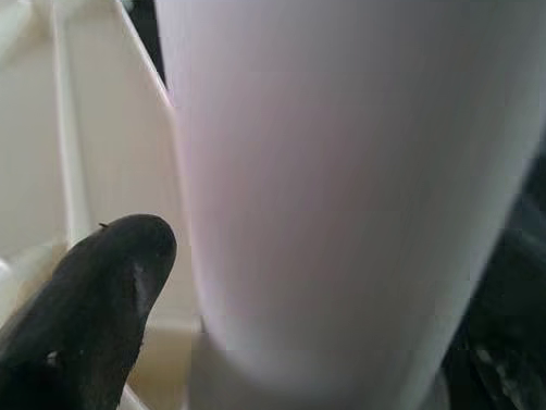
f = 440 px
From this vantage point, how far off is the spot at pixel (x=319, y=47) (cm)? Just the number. 4
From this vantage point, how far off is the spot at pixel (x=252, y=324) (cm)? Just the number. 7
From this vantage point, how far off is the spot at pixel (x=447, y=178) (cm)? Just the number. 5
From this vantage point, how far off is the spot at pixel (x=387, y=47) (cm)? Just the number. 4
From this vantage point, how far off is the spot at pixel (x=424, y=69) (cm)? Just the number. 4
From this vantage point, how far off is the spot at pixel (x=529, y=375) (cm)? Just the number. 6
